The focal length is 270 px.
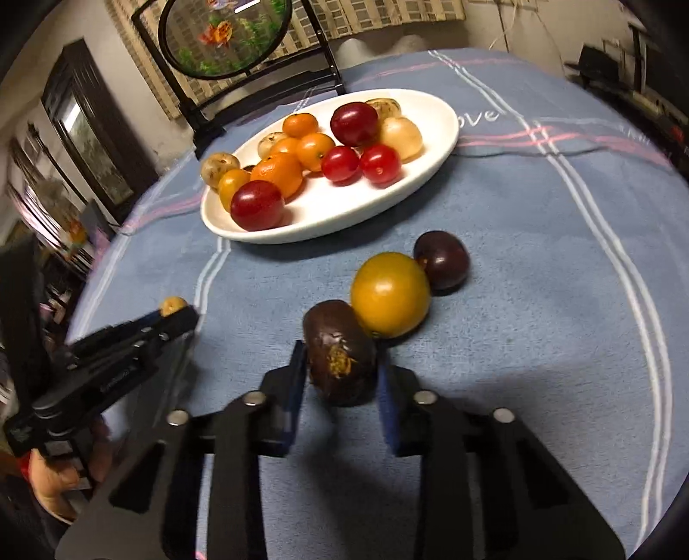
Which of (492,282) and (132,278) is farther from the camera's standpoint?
(132,278)

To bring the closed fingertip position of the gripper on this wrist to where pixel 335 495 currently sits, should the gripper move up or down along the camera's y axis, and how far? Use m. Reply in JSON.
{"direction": "down", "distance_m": 0.059}

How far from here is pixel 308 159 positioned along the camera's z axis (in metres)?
0.21

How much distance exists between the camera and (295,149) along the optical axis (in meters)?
0.23

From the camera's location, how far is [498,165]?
16.7cm

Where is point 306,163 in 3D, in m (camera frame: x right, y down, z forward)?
(-0.030, -0.103, 0.215)

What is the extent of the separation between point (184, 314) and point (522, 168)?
0.919 feet

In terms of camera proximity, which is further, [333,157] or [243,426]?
[333,157]

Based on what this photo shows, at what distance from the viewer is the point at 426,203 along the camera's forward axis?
0.17 metres

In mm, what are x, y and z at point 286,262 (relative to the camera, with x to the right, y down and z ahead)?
(-39, -13, 184)

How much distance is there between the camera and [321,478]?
97 mm

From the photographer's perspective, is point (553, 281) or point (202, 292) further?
point (202, 292)

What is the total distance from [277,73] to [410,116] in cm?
105.1

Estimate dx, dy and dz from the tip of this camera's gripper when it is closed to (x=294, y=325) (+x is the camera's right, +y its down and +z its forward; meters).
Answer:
(-0.028, -0.011, 0.023)

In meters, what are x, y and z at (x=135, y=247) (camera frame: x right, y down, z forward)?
(-0.329, -0.054, 0.328)

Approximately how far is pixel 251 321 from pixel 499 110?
0.32 metres

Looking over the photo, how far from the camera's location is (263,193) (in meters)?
0.17

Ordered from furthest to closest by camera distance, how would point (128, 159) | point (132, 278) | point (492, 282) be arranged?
point (128, 159), point (132, 278), point (492, 282)

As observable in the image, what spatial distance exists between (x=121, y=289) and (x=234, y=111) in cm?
44.4

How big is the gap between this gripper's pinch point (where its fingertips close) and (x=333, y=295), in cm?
3.8

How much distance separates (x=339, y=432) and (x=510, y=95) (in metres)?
0.39

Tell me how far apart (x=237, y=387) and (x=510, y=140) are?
0.29m

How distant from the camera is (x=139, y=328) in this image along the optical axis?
16.3 cm

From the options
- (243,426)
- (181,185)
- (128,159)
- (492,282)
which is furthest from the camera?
(128,159)

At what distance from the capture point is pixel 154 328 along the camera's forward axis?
0.467ft

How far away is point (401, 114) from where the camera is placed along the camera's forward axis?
0.23 m

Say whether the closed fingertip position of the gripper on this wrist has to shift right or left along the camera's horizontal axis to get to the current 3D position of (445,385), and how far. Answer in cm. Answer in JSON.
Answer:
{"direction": "right", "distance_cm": 4.5}
